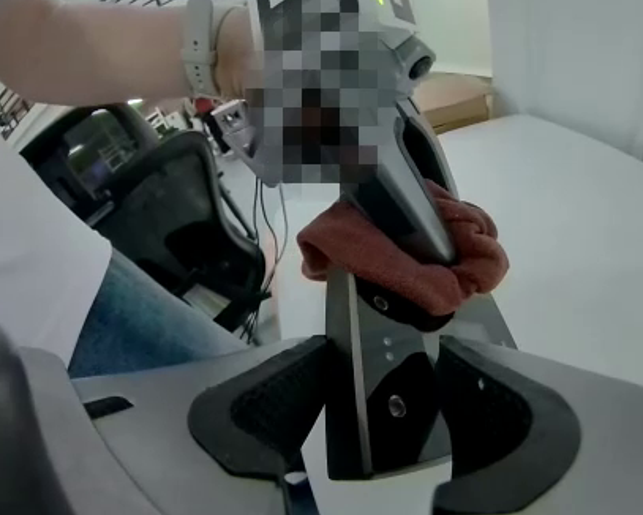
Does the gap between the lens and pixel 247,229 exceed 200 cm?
no
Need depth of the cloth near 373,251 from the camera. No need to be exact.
12 cm
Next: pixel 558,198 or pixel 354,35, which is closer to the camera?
pixel 354,35
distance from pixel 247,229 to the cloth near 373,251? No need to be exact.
104 cm
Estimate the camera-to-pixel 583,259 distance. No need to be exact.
16 cm
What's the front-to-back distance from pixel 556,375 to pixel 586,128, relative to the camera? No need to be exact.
19 cm
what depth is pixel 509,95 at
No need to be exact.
36 cm
